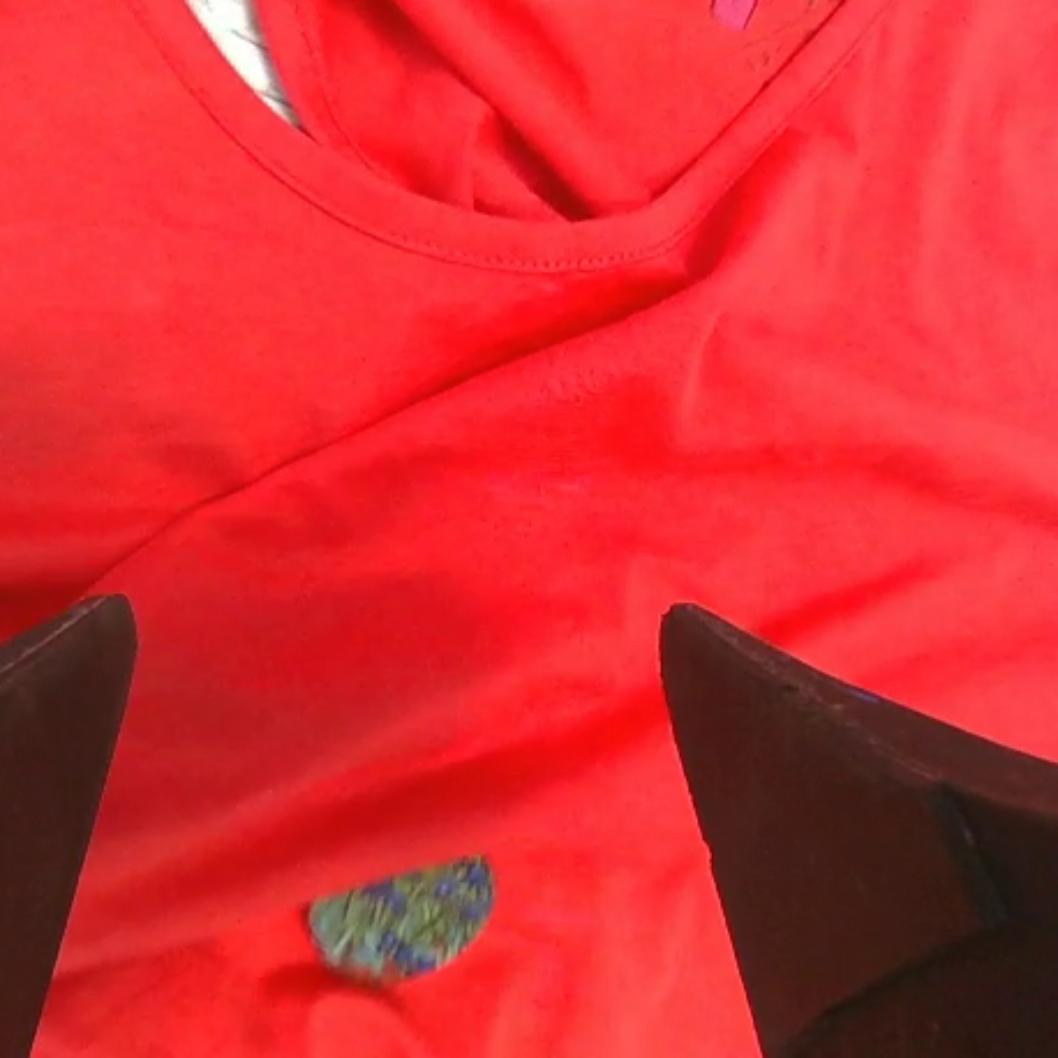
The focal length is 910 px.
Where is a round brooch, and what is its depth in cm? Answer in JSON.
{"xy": [398, 929], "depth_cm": 20.7}
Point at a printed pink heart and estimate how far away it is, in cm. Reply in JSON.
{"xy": [735, 5], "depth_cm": 20.8}
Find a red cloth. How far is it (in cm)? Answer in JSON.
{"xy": [398, 451], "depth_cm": 19.4}
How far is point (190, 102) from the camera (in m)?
0.173
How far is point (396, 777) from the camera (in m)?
0.199
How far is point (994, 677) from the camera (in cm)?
25.1
